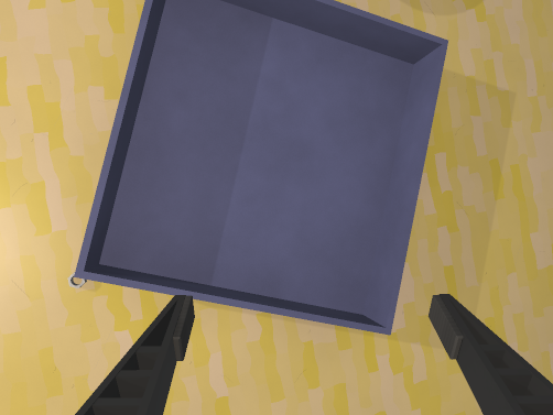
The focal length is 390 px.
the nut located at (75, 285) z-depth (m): 0.259
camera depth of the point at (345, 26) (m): 0.284
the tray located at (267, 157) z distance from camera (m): 0.289
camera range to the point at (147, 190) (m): 0.272
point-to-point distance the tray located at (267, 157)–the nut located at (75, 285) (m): 0.156
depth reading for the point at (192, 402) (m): 0.277
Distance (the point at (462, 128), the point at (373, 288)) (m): 0.153
